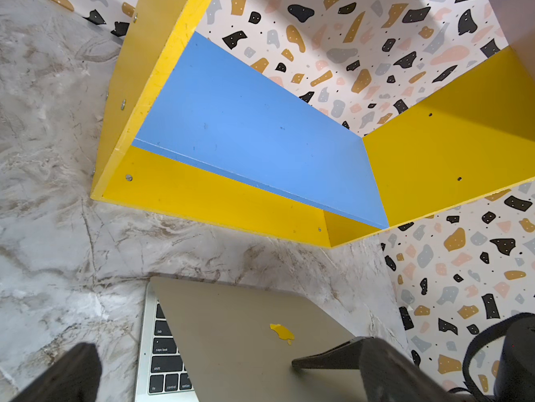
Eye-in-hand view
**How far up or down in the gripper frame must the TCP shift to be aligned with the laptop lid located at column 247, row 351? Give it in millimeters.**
164 millimeters down

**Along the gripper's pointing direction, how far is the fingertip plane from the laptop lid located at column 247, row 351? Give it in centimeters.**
11.9 centimeters

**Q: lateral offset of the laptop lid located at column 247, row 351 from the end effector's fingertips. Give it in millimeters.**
16 millimeters right

